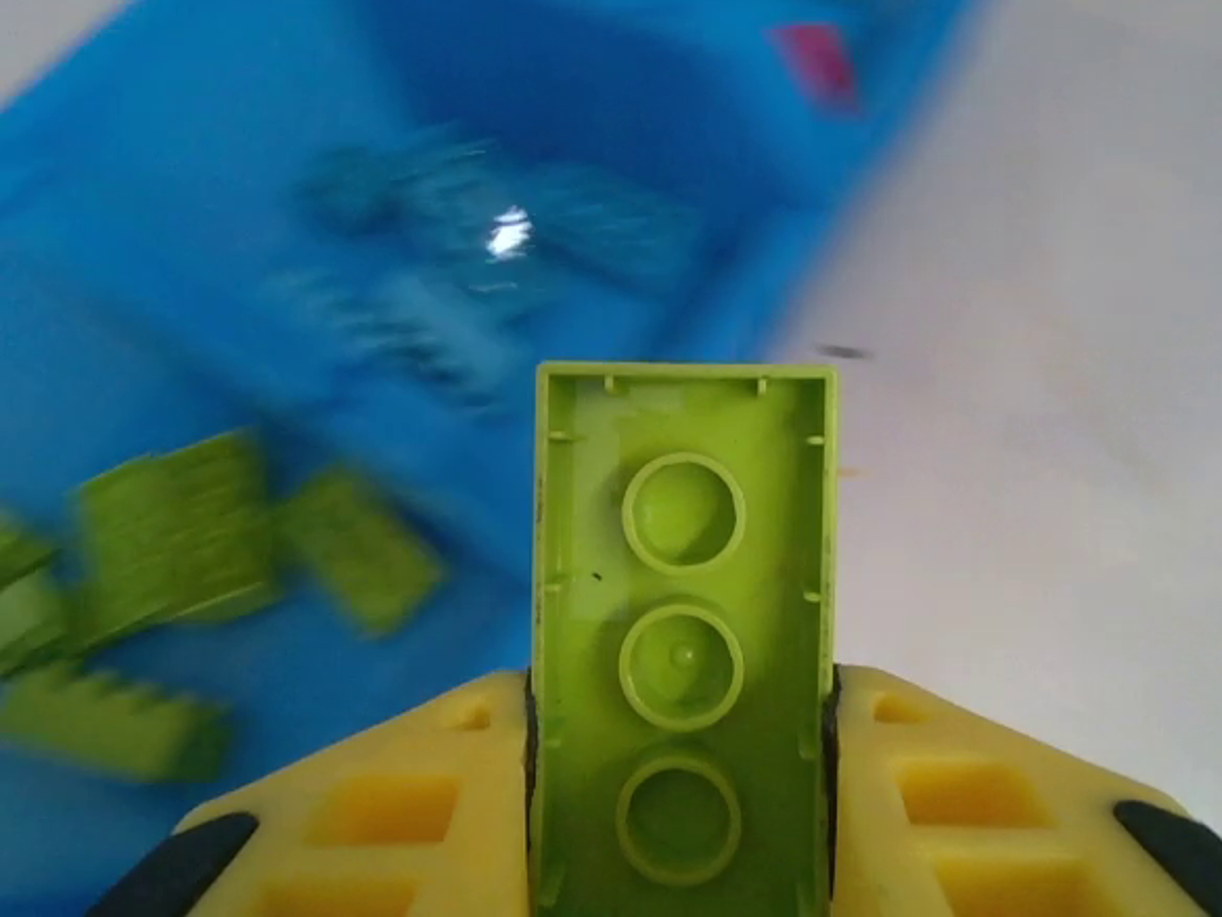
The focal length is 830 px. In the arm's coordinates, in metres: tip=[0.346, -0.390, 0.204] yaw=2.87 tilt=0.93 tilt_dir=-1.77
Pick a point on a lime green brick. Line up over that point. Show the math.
Lime green brick: pixel (685, 478)
Spot straight below the gripper: (684, 719)
Error right in the picture ≈ 0.002 m
Error up in the picture ≈ 0.023 m
Picture right, in the arm's axes = (cos(yaw), sin(yaw)) = (cos(2.87), sin(2.87)) = (-0.963, 0.268)
Picture up, in the arm's axes = (-sin(yaw), cos(yaw)) = (-0.268, -0.963)
Move = error right · picture right + error up · picture up = 0.002 · (-0.963, 0.268) + 0.023 · (-0.268, -0.963) = (-0.008, -0.022) m
New position = tip + move = (0.346, -0.390) + (-0.008, -0.022) = (0.338, -0.412) m
Length of the move = √((-0.008)² + (-0.022)²) = 0.023 m
Lined up to begin with (within 0.02 m)? 0.023 ≥ 0.02, so no
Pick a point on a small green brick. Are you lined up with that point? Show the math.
Small green brick: pixel (99, 723)
Spot straight below the gripper: (684, 719)
Error right in the picture ≈ -0.195 m
Error up in the picture ≈ 0.019 m
Picture right, in the arm's axes = (cos(yaw), sin(yaw)) = (cos(2.87), sin(2.87)) = (-0.963, 0.268)
Picture up, in the arm's axes = (-sin(yaw), cos(yaw)) = (-0.268, -0.963)
Move = error right · picture right + error up · picture up = -0.195 · (-0.963, 0.268) + 0.019 · (-0.268, -0.963) = (0.183, -0.071) m
New position = tip + move = (0.346, -0.390) + (0.183, -0.071) = (0.529, -0.461) m
Length of the move = √(0.183² + (-0.071)²) = 0.196 m
Lined up (within 0.02 m)? 0.196 ≥ 0.02, so no
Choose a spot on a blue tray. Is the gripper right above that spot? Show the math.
Blue tray: pixel (308, 32)
Spot straight below the gripper: (684, 719)
Error right in the picture ≈ -0.156 m
Error up in the picture ≈ 0.270 m
Picture right, in the arm's axes = (cos(yaw), sin(yaw)) = (cos(2.87), sin(2.87)) = (-0.963, 0.268)
Picture up, in the arm's axes = (-sin(yaw), cos(yaw)) = (-0.268, -0.963)
Move = error right · picture right + error up · picture up = -0.156 · (-0.963, 0.268) + 0.270 · (-0.268, -0.963) = (0.078, -0.302) m
New position = tip + move = (0.346, -0.390) + (0.078, -0.302) = (0.424, -0.692) m
Length of the move = √(0.078² + (-0.302)²) = 0.312 m
Lined up (within 0.02 m)? 0.312 ≥ 0.02, so no
